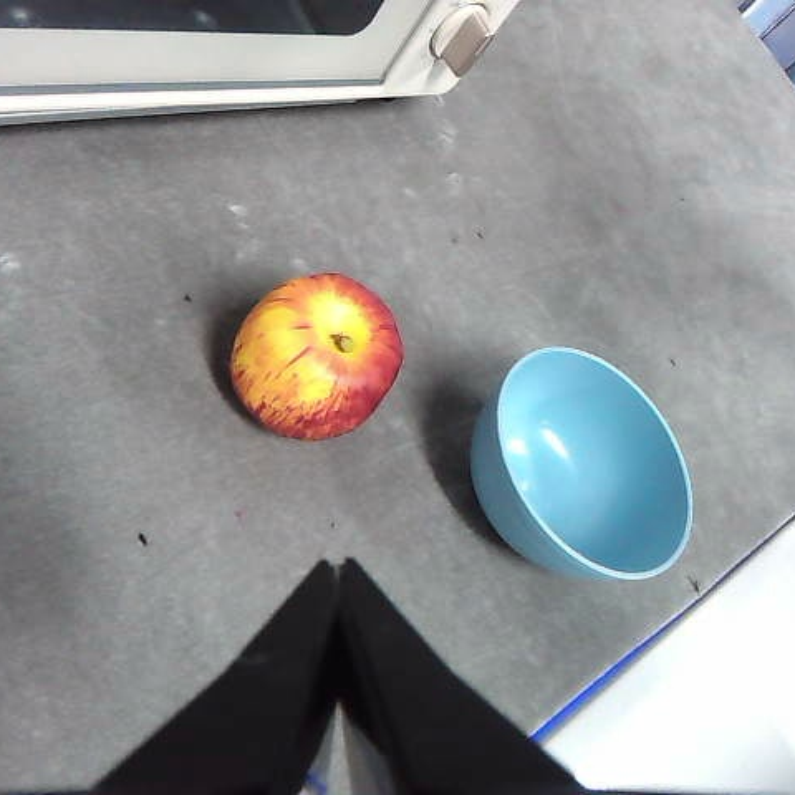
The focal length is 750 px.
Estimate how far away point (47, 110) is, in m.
0.347
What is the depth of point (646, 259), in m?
0.579
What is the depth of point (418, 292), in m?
0.450
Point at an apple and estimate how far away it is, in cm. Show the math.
Location: (318, 355)
Endpoints: (263, 426), (366, 289)
Size in the image = sqrt((366 - 263)^2 + (426 - 289)^2) = 171 px
True size: about 7.8 cm
Depth = focal length * true size / size in the image = 750 * 7.8 / 171 = 34.2 cm
